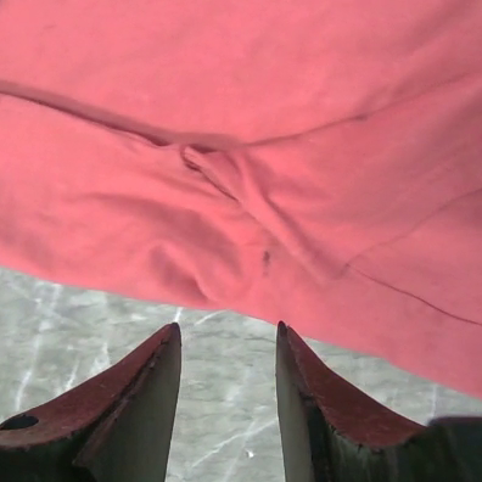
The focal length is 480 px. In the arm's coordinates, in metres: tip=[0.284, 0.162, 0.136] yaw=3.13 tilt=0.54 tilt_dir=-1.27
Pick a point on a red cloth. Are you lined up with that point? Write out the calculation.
Red cloth: pixel (375, 169)
Where the gripper would land: (274, 237)
Offset right in the picture ≈ 0.050 m
Offset up in the picture ≈ 0.035 m
Picture right, in the arm's axes = (cos(yaw), sin(yaw)) = (cos(3.13), sin(3.13)) = (-1.000, 0.012)
Picture up, in the arm's axes = (-sin(yaw), cos(yaw)) = (-0.012, -1.000)
Move = offset right × picture right + offset up × picture up = 0.050 × (-1.000, 0.012) + 0.035 × (-0.012, -1.000) = (-0.050, -0.034) m
Target = tip + move = (0.284, 0.162) + (-0.050, -0.034) = (0.234, 0.128) m
Length of the move = √((-0.050)² + (-0.034)²) = 0.060 m
Lined up (within 0.02 m)? 0.060 ≥ 0.02, so no
